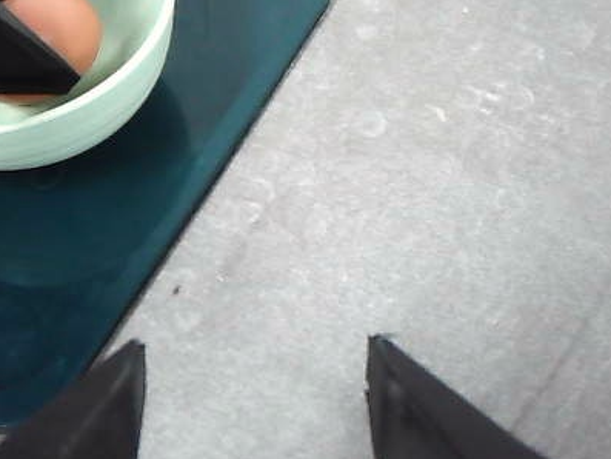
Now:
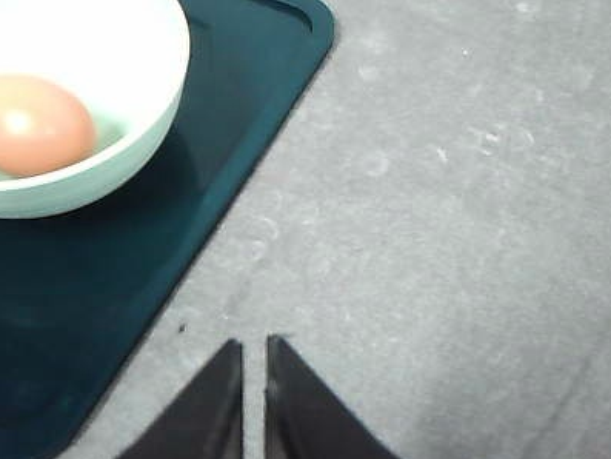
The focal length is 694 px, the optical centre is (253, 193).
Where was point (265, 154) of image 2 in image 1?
[260, 115]
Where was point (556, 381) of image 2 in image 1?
[554, 340]
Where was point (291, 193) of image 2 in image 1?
[287, 154]
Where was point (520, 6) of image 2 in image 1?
out of view
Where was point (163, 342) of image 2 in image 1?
[159, 304]
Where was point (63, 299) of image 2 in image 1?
[56, 261]
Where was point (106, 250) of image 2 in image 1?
[99, 212]
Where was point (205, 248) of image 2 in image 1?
[200, 210]
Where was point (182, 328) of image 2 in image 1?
[177, 290]
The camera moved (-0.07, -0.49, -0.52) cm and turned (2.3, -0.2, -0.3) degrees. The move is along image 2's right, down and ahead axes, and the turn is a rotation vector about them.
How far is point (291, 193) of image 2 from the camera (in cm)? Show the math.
Same point in image 1: (287, 154)
Lens distortion: small
With the camera's turn undone = (287, 154) rotated by (-2.3, 0.2, 0.3) degrees = (290, 182)
Disparity in y = 182 − 193 = -11 px
Pixels from centre = 182 − 193 = -11 px
Depth = (focal length × move down − pixels from centre × move ahead) / disparity = (694 × (-0.49) − (-11) × (-0.52)) / (-11) = (-340.06 − 5.72) / (-11) = -345.78 / (-11) = 31.4 cm
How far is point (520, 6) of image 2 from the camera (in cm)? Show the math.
Same point in image 1: out of view, so can't triangulate
Estimated depth ≈ 38.1 cm
